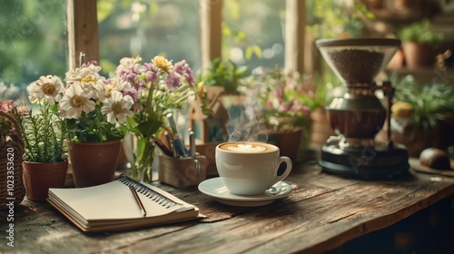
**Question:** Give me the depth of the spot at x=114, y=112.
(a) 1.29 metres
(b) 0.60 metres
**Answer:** (a)

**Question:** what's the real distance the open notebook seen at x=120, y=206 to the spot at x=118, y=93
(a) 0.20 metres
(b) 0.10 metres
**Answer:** (a)

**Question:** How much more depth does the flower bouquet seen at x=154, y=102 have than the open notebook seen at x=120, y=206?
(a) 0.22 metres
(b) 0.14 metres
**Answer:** (a)

